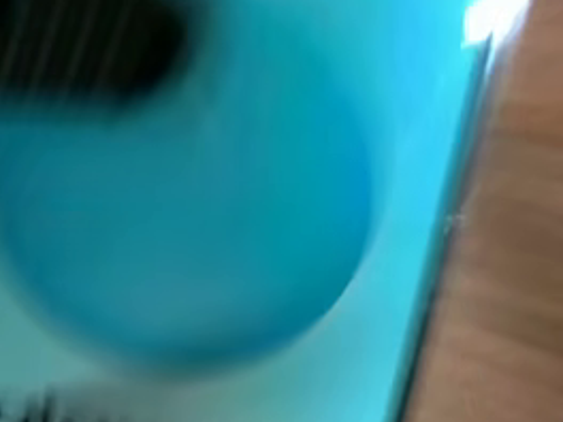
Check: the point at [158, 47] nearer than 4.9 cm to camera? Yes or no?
No
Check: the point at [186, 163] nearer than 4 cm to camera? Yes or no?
No
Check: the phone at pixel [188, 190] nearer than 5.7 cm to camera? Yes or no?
No
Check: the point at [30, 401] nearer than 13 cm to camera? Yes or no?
Yes
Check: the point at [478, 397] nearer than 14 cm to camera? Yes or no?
No
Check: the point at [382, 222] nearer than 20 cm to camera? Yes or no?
Yes
